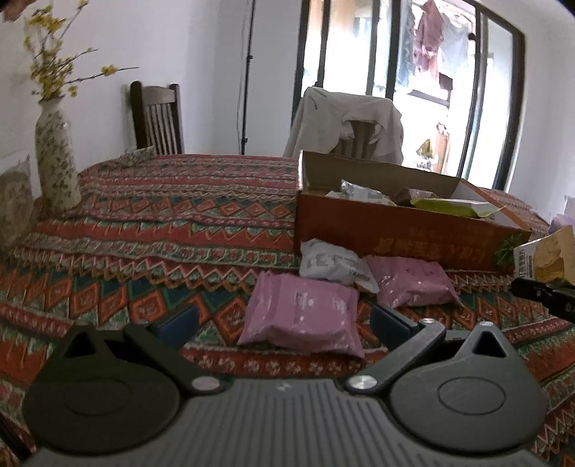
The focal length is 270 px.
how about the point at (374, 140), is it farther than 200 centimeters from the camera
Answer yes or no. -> No
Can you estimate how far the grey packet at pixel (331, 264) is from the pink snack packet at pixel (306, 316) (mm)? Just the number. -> 61
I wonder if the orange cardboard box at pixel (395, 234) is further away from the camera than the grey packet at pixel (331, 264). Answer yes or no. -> Yes
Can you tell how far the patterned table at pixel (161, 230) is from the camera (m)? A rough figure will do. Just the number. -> 0.31
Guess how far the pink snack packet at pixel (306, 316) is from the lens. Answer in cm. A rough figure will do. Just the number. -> 18
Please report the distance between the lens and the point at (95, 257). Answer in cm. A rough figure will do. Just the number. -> 25
